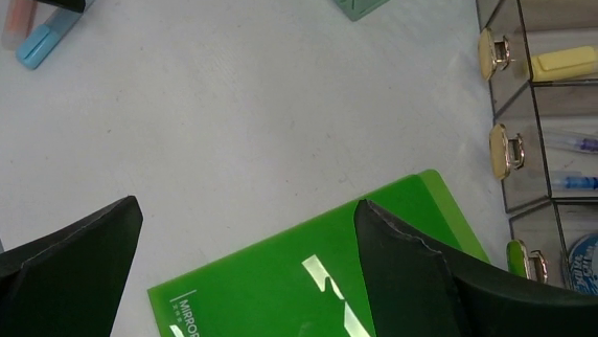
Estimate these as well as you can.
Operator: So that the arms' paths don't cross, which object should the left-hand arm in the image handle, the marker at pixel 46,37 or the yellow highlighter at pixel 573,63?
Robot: the marker
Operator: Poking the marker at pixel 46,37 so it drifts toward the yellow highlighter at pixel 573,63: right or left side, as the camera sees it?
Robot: left
